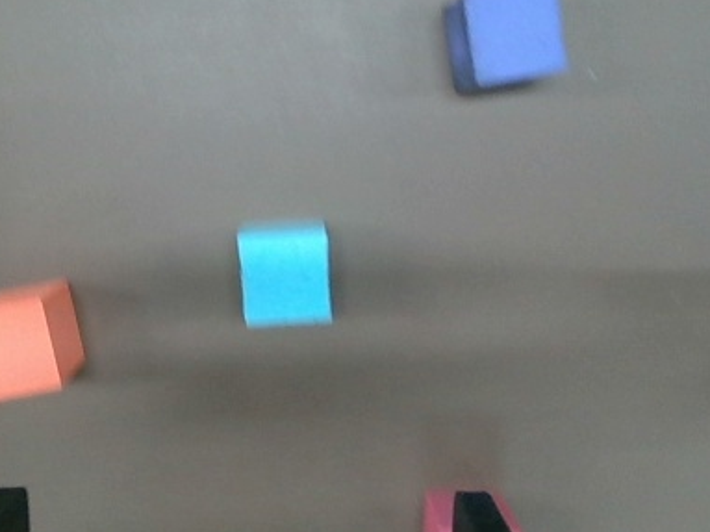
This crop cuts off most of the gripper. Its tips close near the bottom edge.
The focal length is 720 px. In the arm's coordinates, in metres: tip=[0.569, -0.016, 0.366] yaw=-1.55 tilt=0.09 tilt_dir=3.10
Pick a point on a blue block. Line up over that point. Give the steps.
Blue block: at (280, 254)
Going straight down, the gripper lands at: (276, 247)
Error right in the picture: about 0.003 m
Error up in the picture: about -0.005 m
Picture right, in the arm's axes = (cos(yaw), sin(yaw)) = (cos(-1.55), sin(-1.55)) = (0.021, -1.000)
Picture up, in the arm's axes = (-sin(yaw), cos(yaw)) = (1.000, 0.021)
Move = error right * picture right + error up * picture up = 0.003 * (0.021, -1.000) + (-0.005) * (1.000, 0.021) = (-0.005, -0.003) m
Goal = tip + move = (0.569, -0.016) + (-0.005, -0.003) = (0.564, -0.019) m
Length of the move = sqrt((-0.005)^2 + (-0.003)^2) = 0.006 m
Lined up before the move (within 0.02 m)? 0.006 < 0.02, so yes
